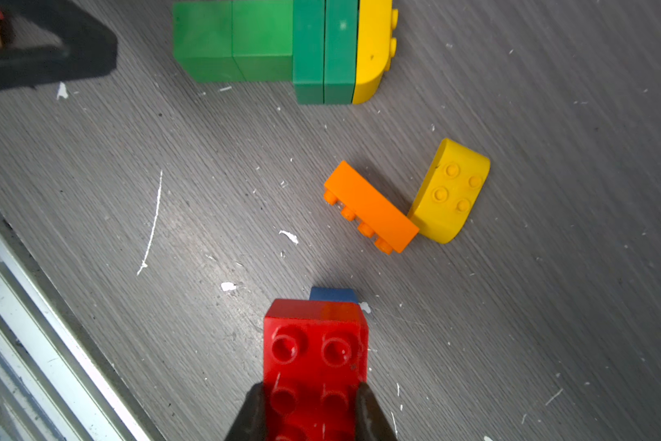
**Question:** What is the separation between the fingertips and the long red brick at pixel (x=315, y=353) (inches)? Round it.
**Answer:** 1

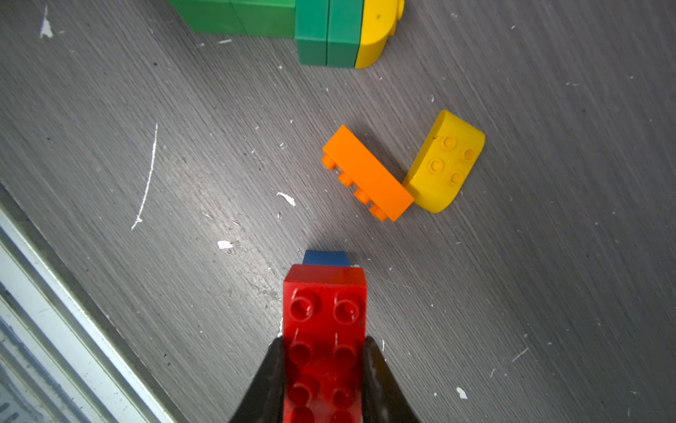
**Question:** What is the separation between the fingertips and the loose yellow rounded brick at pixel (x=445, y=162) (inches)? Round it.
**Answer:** 5

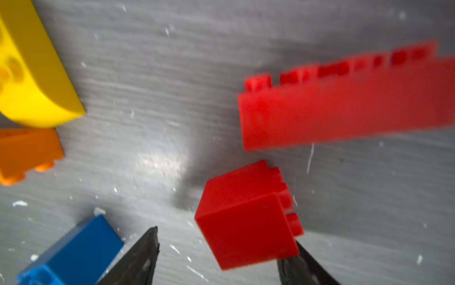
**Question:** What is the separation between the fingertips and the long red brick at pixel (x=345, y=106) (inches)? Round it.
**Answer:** 3

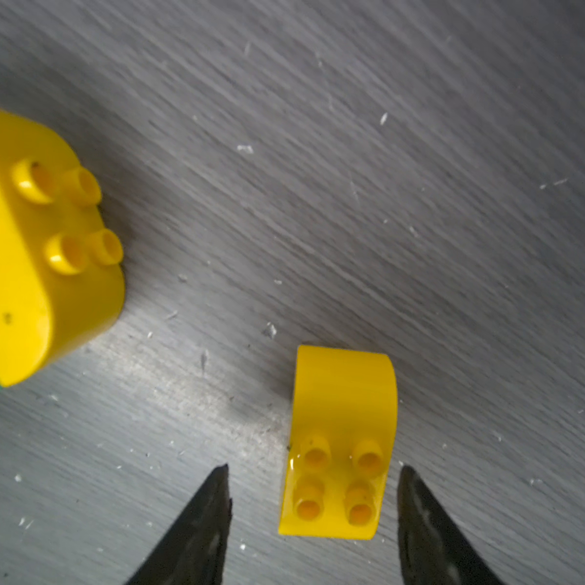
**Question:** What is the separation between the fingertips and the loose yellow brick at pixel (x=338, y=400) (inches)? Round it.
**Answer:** 1

